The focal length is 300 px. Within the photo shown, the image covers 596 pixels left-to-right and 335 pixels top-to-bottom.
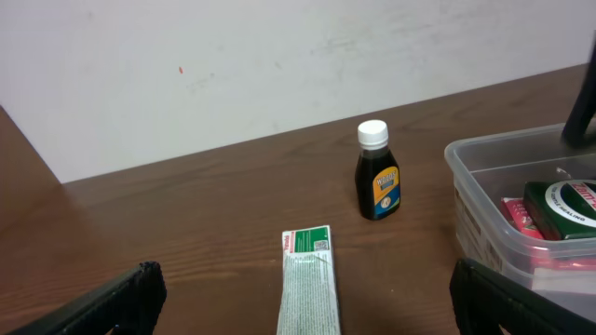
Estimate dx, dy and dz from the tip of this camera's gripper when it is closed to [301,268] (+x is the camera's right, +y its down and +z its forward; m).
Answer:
(0.002, 0.057, 0.178)

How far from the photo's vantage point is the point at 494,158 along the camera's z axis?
0.891 feet

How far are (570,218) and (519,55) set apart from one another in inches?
19.16

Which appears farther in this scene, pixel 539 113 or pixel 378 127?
pixel 539 113

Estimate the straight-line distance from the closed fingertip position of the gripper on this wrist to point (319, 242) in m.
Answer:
0.209

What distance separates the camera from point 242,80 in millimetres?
568

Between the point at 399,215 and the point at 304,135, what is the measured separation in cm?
28.8

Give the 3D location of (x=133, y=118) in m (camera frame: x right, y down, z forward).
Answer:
(-0.330, -0.099, 0.596)

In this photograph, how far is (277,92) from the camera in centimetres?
58.2

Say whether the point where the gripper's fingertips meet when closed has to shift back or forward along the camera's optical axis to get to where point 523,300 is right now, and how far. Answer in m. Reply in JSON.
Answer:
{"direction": "back", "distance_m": 0.029}

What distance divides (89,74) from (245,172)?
0.346 m

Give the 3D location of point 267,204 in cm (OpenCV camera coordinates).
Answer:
(-4.6, 5.0, 42.4)

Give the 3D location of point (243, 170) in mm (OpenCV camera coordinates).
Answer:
(-98, 4, 523)

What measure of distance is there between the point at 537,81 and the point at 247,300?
0.636 m

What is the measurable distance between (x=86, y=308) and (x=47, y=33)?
25.64 inches

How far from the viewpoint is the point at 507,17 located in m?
0.530

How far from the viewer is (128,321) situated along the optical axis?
0.079 m

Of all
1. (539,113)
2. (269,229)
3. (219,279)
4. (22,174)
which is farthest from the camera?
(22,174)

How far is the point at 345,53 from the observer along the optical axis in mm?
551

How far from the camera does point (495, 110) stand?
19.91 inches

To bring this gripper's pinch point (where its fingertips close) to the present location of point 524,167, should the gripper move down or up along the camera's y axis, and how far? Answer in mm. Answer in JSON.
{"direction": "up", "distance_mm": 35}

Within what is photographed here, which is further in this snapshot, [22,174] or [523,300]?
[22,174]

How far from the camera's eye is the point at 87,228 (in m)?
0.478

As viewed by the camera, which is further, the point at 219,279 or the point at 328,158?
the point at 328,158

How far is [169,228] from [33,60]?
417 mm

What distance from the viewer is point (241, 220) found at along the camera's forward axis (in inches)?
16.07

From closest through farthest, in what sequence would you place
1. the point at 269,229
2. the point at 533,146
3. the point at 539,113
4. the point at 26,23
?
the point at 533,146 < the point at 269,229 < the point at 539,113 < the point at 26,23
